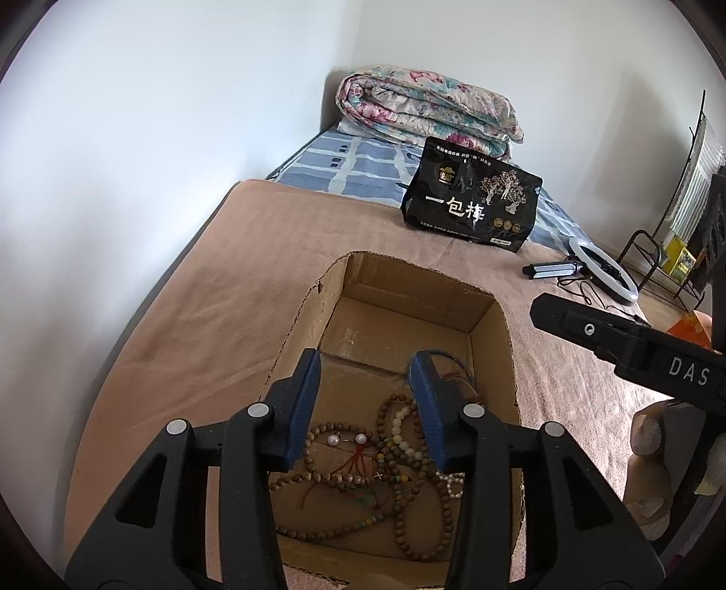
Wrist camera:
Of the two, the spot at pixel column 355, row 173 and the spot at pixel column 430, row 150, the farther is the spot at pixel column 355, row 173.
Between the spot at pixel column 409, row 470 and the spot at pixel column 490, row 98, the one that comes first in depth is the spot at pixel column 409, row 470.
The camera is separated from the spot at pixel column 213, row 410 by 0.187 meters.
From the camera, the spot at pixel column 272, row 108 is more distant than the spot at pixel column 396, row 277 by 0.195 meters.
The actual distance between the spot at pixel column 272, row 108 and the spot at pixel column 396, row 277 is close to 0.470 meters.
